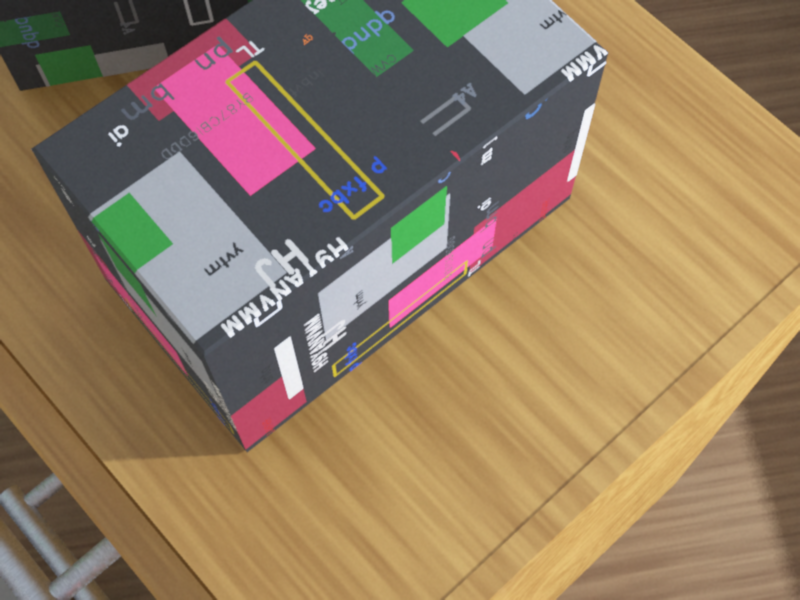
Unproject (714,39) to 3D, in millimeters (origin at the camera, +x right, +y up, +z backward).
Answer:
(191, 158, -728)

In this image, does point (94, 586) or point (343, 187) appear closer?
point (343, 187)

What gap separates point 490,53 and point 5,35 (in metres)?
0.147

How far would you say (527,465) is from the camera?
1.046 feet

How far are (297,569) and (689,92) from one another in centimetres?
18.4

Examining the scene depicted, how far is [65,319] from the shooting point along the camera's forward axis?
33.6 cm

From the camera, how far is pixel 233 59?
0.281 metres

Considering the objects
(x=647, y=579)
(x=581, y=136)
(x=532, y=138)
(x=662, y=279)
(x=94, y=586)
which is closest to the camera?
(x=532, y=138)

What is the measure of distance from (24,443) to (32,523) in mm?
108

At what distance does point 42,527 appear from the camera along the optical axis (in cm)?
53.1

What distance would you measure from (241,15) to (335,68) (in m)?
0.027

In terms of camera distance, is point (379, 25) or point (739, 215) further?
point (739, 215)

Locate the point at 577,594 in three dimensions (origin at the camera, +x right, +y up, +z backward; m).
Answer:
(0.089, -0.147, -0.598)

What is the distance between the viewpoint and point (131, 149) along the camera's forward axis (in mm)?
272

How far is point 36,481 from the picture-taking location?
0.622 m

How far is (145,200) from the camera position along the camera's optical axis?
26.7 cm

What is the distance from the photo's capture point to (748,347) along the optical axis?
33.1cm
